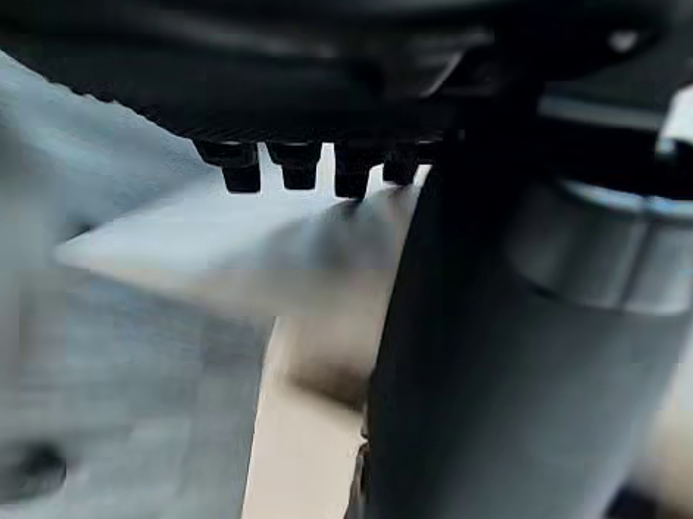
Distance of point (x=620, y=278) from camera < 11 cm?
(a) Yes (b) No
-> (a)
